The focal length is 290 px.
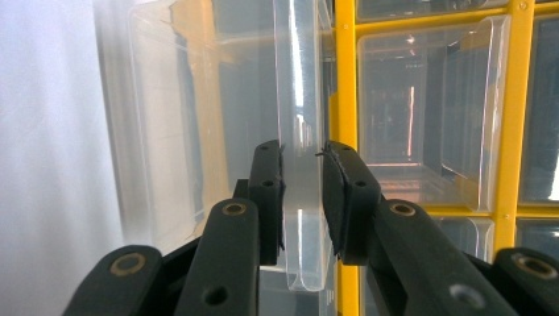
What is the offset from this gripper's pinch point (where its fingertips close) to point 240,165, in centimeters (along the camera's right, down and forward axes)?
(-3.7, -0.1, 10.1)

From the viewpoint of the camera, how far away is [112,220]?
14.2 centimetres

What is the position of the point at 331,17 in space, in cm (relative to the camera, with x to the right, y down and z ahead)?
(3.3, -8.8, 17.9)

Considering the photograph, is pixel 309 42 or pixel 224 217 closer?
pixel 224 217

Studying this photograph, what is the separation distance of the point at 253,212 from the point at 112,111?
115 millimetres

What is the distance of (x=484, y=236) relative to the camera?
0.178 m

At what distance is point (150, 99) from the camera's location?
173 mm

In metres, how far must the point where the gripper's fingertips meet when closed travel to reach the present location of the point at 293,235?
0.026

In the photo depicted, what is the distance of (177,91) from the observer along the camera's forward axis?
0.201 metres

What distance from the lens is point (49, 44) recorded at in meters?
0.113

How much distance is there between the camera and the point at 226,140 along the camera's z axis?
0.211m

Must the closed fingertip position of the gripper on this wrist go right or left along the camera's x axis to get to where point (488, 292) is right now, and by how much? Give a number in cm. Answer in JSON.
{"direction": "right", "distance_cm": 2.5}

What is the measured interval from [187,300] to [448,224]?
0.628 ft

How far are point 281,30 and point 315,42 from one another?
1.1cm

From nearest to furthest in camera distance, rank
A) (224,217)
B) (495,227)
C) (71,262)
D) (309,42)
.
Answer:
(224,217) < (309,42) < (71,262) < (495,227)

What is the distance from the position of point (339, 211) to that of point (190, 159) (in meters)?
0.162

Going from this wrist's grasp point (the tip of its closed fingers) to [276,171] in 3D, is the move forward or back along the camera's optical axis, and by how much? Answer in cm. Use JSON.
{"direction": "back", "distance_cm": 3.2}

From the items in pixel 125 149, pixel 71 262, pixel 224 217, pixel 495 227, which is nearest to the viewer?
pixel 224 217

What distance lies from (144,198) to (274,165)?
11.4 centimetres

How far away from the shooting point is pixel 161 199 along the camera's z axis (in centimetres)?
18.1

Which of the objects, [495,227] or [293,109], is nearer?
[293,109]

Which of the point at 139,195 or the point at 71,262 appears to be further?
the point at 139,195

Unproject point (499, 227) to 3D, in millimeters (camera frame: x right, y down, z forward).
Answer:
(134, 42, 173)

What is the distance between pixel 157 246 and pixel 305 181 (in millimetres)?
127

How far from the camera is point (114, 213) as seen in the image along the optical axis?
0.143 meters

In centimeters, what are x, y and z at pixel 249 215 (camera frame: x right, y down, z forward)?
(-0.7, 1.3, 6.7)

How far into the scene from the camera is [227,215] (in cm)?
6.7
